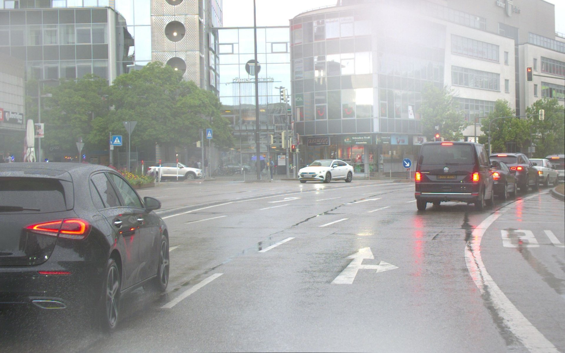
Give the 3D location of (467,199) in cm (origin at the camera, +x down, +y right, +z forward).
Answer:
(83, 572, 3094)

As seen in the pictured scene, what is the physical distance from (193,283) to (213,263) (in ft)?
6.42

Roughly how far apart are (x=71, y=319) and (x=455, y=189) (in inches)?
824

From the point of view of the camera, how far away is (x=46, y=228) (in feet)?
24.5

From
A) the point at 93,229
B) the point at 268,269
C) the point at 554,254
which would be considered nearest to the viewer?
the point at 93,229

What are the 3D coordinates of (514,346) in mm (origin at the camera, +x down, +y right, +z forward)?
(1343, 1827, 7876)

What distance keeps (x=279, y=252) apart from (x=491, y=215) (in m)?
9.84

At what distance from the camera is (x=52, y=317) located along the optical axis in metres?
7.42

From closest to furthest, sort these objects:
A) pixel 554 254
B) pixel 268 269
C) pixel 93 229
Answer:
1. pixel 93 229
2. pixel 268 269
3. pixel 554 254

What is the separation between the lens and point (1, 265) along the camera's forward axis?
7489 millimetres

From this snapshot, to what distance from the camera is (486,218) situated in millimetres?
22544

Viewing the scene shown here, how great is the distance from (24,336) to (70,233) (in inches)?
32.8

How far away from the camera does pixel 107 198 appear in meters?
7.59

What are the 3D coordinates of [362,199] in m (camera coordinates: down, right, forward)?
(0.82, 2.51, 31.03)

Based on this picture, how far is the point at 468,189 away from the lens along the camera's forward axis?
27.5 m

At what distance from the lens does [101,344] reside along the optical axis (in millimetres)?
7788

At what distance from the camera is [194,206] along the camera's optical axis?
2773cm

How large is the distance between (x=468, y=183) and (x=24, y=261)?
21.2 metres

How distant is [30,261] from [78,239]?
1.38ft

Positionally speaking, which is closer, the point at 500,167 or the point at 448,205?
the point at 448,205

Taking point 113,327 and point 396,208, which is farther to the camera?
point 396,208

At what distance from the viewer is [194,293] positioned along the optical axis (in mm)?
10669

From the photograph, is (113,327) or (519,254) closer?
(113,327)
